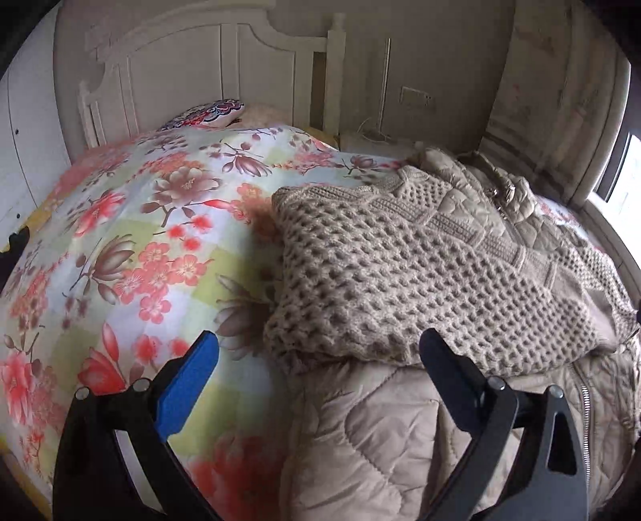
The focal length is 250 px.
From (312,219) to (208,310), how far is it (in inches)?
4.18

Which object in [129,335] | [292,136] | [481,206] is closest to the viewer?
[129,335]

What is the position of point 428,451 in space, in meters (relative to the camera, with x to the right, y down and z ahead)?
(0.058, 0.100, 0.094)

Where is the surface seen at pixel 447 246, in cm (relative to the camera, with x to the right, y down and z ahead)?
(10.3, -1.4, 18.0)

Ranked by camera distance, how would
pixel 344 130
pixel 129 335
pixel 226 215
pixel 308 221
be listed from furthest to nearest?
pixel 344 130, pixel 226 215, pixel 308 221, pixel 129 335

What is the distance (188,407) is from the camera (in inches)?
2.88

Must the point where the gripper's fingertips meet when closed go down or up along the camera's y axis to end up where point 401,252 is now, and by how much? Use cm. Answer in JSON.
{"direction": "up", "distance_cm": 4.3}

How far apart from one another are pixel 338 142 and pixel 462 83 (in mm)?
682

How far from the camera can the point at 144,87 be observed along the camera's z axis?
2.470 ft

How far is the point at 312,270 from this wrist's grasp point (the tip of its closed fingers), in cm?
4.1

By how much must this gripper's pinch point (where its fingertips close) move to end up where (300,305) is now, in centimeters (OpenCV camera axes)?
(-1.1, -1.0, 1.7)

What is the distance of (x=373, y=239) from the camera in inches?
7.15

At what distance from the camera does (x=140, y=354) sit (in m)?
0.12

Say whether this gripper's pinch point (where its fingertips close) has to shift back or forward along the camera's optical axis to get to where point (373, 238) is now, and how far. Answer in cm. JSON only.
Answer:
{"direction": "forward", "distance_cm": 5.1}

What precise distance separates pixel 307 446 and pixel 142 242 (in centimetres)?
20.0

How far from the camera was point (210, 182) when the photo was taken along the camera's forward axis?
0.809 ft

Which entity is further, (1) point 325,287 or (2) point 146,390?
(1) point 325,287

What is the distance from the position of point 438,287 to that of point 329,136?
92.1cm

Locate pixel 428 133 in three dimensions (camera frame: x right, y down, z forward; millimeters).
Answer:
(513, -614, 964)

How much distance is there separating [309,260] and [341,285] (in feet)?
0.09

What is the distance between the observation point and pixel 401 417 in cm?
10.9

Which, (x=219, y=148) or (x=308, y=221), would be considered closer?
(x=308, y=221)

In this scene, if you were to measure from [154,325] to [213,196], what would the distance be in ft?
0.48

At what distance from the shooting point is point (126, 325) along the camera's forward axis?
0.429ft

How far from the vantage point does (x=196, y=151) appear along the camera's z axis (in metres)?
0.28

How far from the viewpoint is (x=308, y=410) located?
11.7 cm

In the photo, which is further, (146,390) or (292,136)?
(292,136)
